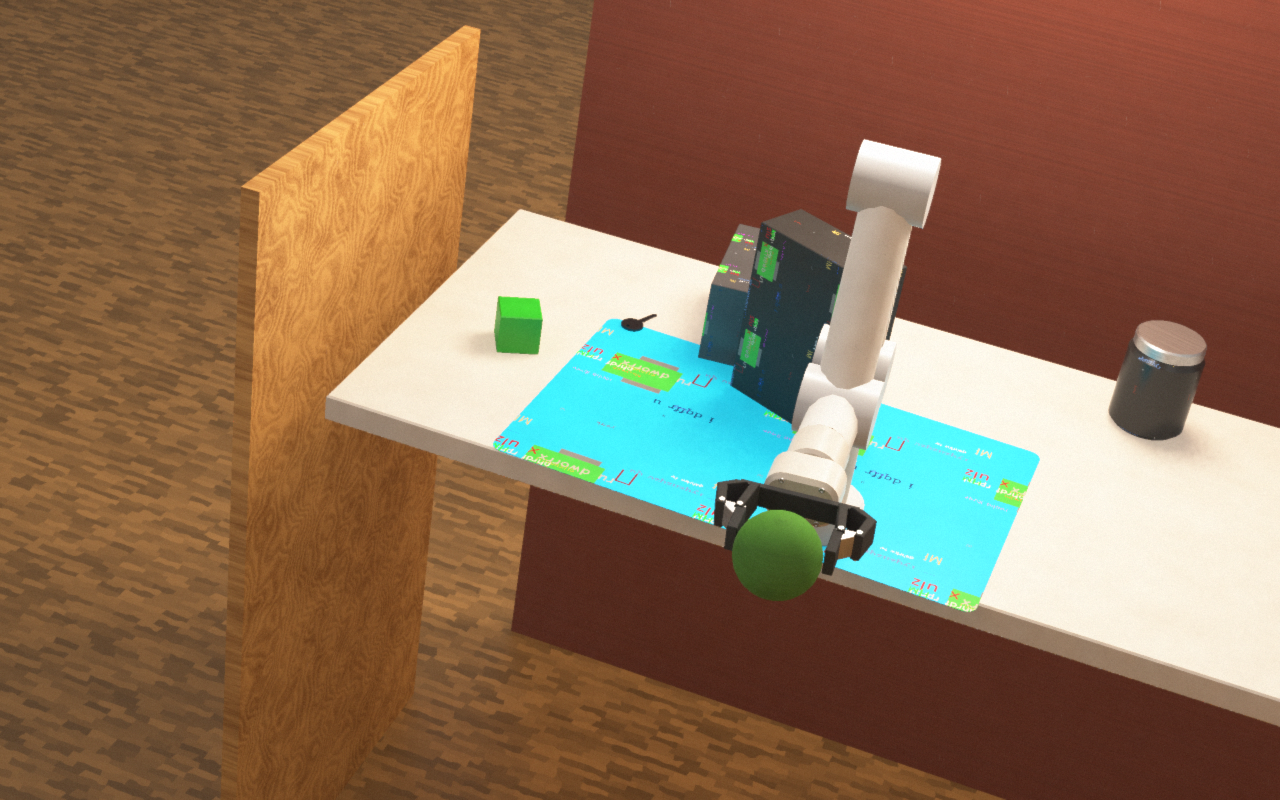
Input: Farther one, the jar located at (1158, 380) or the ball located at (777, 555)? Answer in JSON.
Output: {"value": "jar"}
Input: In this picture, how far from the camera is the spot at pixel (819, 325), in cm? Answer in JSON.
Output: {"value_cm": 195}
Input: Between the key located at (635, 323) and the ball located at (777, 555), how far is it, in cm? Answer in JSON.
Output: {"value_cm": 70}
Input: Please determine whether the cube located at (518, 325) is closer to the camera than the spot at pixel (878, 158). Answer in JSON.
Output: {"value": false}
